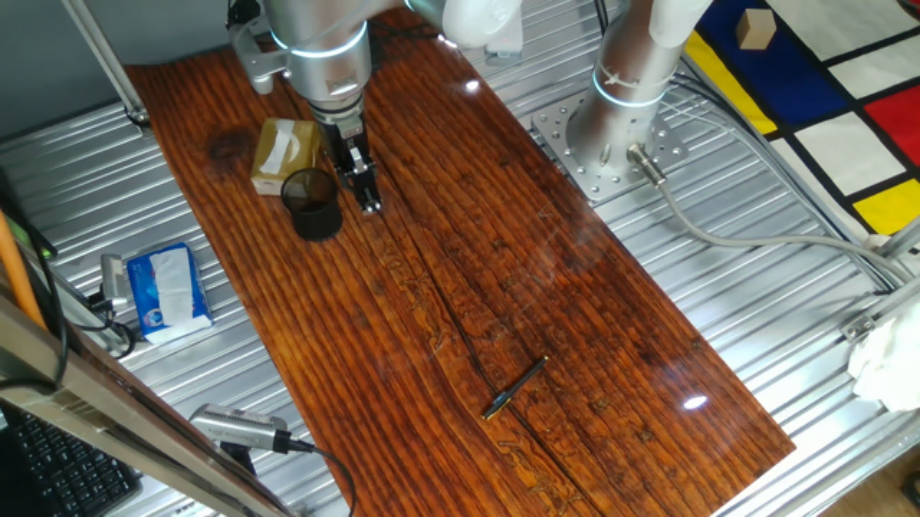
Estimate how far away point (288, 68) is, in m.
0.716
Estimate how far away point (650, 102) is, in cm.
107.6
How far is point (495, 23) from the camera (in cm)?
64.6
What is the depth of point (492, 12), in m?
0.629
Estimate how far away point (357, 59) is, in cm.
71.3
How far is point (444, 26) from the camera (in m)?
0.633
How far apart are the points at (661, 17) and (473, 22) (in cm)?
39.8
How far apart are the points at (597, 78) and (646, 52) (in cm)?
12.5
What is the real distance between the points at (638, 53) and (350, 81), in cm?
47.6
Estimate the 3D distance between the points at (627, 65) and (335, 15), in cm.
52.9
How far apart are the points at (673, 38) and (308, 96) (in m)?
0.538
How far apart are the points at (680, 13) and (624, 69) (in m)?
0.135
